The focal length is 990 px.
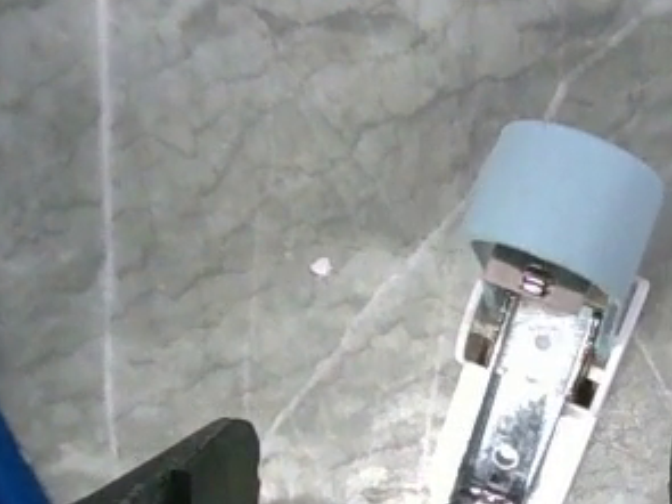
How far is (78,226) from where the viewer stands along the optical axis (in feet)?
0.737

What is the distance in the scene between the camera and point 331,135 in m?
0.196

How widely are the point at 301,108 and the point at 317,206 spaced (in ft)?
0.063

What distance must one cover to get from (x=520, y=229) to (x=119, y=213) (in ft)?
0.417

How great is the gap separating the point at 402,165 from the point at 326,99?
0.063 ft

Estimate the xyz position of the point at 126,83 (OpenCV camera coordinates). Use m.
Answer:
(-0.041, -0.033, 0.211)

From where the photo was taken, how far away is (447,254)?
192 millimetres

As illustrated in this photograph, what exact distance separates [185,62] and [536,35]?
7.0 cm

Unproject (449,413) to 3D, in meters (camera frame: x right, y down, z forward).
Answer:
(0.023, 0.033, 0.198)

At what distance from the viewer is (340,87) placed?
0.631 ft

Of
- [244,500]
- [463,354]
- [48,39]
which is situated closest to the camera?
[244,500]

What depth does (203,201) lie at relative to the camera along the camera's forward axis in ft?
0.691

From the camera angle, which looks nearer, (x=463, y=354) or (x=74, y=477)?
(x=463, y=354)

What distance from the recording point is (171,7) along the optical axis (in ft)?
0.665

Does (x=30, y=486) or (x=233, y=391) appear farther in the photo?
(x=30, y=486)

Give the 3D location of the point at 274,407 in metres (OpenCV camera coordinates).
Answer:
(-0.013, 0.034, 0.216)

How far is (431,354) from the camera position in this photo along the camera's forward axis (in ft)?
0.652

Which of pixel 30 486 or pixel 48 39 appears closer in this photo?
pixel 48 39

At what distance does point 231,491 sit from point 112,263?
0.314ft

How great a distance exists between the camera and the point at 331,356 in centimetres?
20.8

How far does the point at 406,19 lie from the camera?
0.184 metres

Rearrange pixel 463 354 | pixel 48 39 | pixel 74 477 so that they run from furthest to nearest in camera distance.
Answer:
1. pixel 74 477
2. pixel 48 39
3. pixel 463 354

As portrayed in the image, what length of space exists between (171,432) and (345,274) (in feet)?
0.194
